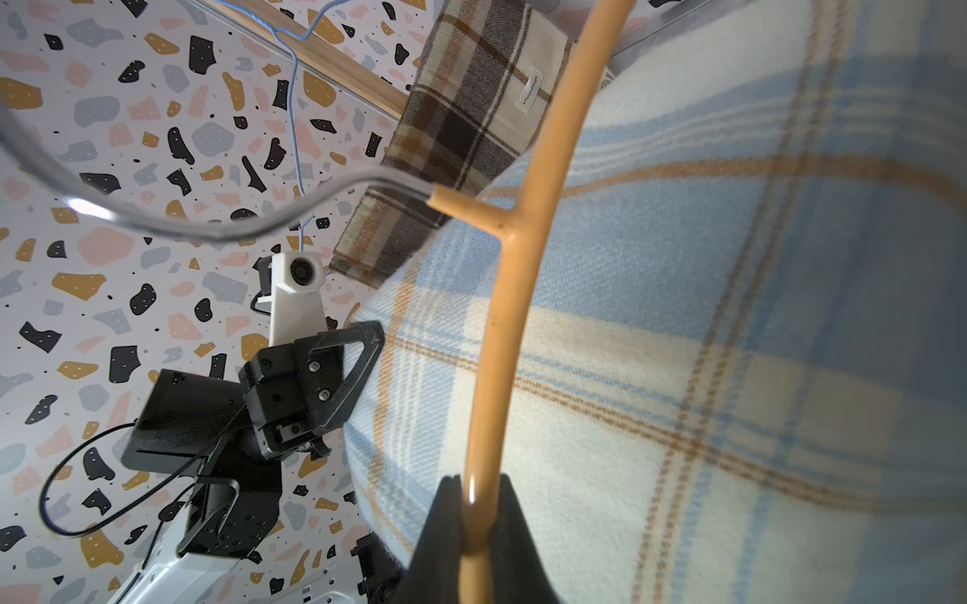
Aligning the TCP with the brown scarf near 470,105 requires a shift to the left.
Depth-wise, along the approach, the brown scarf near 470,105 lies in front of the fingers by 417mm.
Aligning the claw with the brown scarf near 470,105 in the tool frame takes 11mm to the left and 102mm up.
